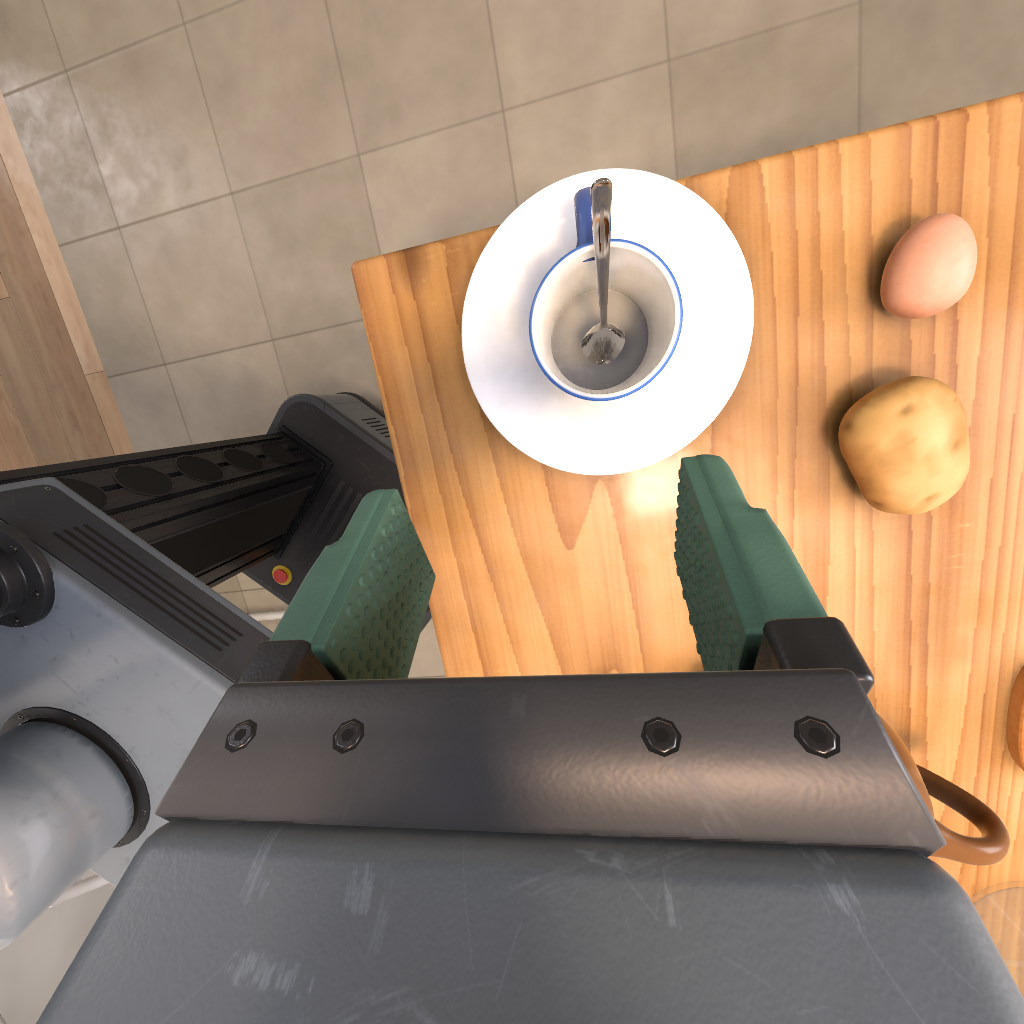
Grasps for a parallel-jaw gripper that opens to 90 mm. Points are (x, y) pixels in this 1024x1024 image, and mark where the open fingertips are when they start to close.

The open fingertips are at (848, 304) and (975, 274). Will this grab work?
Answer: Yes

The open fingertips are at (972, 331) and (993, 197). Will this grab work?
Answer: No

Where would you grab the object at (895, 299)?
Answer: [[906, 202], [923, 339]]

